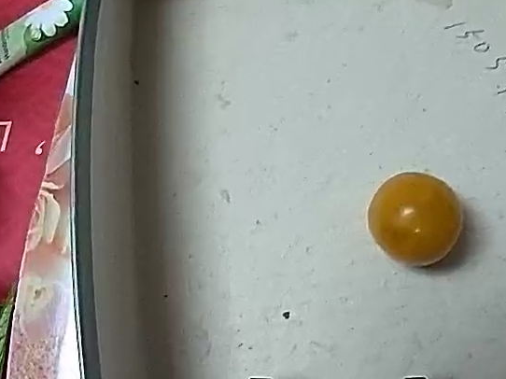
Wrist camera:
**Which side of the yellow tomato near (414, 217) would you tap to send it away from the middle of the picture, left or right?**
left

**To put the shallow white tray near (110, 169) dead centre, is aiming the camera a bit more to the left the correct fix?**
yes

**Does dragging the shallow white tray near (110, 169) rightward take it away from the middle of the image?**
no

